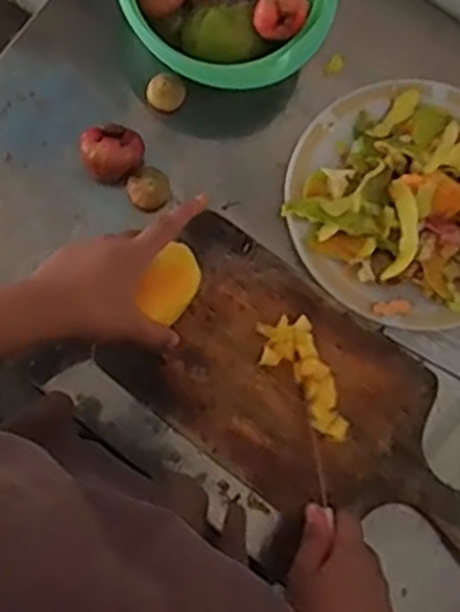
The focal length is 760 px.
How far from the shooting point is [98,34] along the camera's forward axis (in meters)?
0.69

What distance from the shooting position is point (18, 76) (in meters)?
0.69

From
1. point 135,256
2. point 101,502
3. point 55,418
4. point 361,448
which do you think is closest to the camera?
point 101,502

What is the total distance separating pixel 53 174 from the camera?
2.250 feet

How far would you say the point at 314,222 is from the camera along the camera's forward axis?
2.191 ft

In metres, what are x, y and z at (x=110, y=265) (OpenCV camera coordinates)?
(-0.091, -0.031, 0.569)

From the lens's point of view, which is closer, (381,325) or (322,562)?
(322,562)

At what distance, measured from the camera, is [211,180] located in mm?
710

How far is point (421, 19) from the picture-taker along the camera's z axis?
0.71 meters

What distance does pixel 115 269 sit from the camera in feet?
1.87

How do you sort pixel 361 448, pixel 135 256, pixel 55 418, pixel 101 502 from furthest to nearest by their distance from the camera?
pixel 361 448
pixel 135 256
pixel 55 418
pixel 101 502

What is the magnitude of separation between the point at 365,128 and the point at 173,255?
0.22 meters

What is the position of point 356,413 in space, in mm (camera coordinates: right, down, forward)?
(101, 85, 664)

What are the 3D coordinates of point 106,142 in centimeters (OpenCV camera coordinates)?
(-10.6, -14.2, 64.2)

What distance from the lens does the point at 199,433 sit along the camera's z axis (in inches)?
25.84

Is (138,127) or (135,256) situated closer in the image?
(135,256)

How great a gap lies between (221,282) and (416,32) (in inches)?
11.76

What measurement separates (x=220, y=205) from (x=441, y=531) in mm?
322

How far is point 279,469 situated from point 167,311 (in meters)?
0.16

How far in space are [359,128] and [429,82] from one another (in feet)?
0.26

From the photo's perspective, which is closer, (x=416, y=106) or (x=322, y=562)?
(x=322, y=562)

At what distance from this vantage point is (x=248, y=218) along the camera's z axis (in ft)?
2.29

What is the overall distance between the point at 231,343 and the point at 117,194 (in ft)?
0.57
